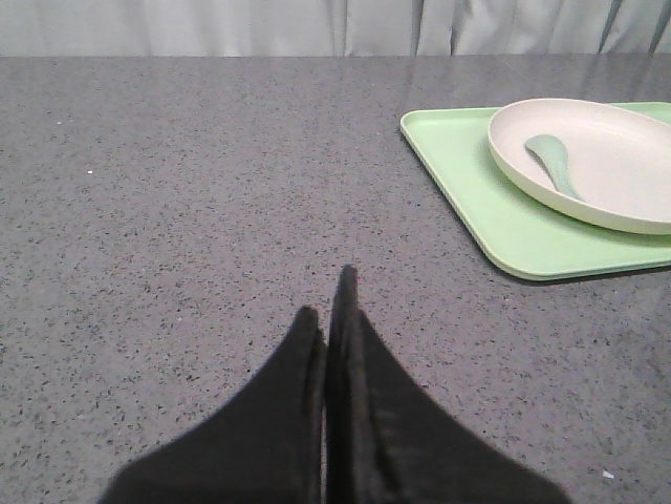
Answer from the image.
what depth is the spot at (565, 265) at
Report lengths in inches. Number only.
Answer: 15.6
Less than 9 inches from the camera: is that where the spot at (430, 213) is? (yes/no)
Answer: No.
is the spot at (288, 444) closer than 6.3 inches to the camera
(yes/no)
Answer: Yes.
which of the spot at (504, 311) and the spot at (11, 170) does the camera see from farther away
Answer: spot at (11, 170)
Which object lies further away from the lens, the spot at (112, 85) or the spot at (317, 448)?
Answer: spot at (112, 85)
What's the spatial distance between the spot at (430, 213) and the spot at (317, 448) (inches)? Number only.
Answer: 14.6
